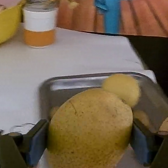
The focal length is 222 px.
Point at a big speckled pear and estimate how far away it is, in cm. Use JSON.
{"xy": [89, 138], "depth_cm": 11.9}
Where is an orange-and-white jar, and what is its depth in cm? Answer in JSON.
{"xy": [39, 24], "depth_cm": 49.2}
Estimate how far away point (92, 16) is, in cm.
87.1
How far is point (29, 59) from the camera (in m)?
0.469
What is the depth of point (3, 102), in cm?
33.7
